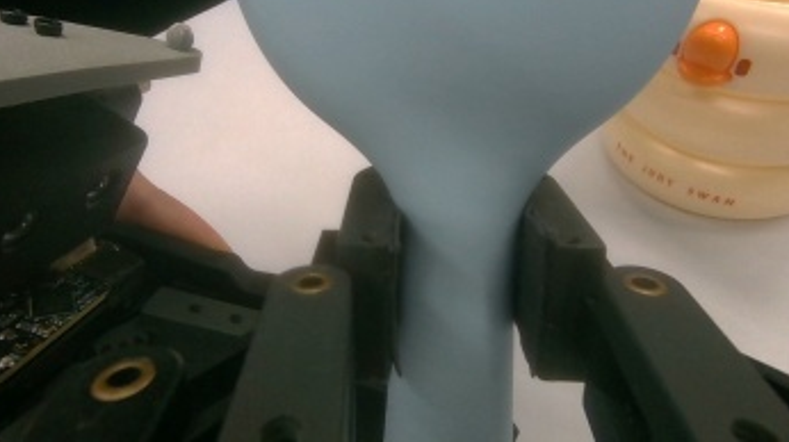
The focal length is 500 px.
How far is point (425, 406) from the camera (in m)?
0.09
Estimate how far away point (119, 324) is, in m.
0.11
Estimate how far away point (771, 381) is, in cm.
6.4
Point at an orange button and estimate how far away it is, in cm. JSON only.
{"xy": [708, 53], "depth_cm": 16.6}
